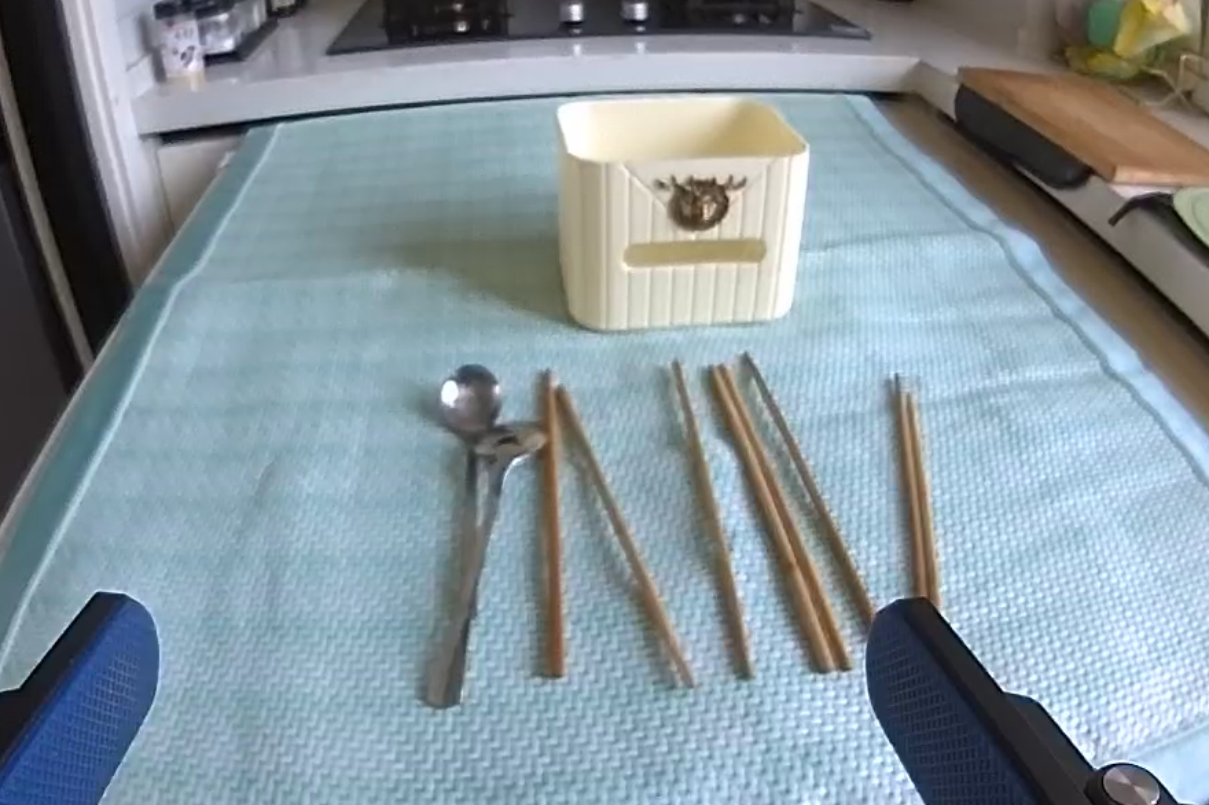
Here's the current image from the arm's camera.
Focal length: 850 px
Does the light blue cloth at 268,415 come after or before the image centre in a right-to-left scan?
=> after
Right or left: which direction should I push the light blue cloth at 268,415 to close its gap with the photo's centre line?
=> right
If I add a logo on one half, which half keeps it off the part of the wooden board at 1099,127, right or left?
=> left
